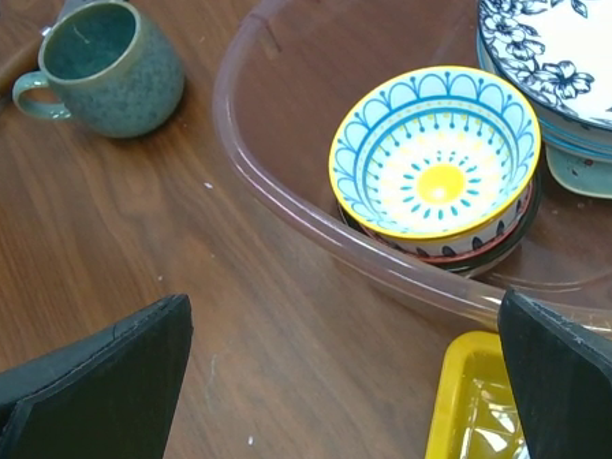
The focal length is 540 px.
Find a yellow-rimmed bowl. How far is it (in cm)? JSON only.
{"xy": [436, 153], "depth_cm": 36.1}
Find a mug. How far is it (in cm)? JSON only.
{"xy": [111, 67], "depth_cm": 42.0}
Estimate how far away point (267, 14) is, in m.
0.304
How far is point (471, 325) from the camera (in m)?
0.370
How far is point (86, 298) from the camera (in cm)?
43.9
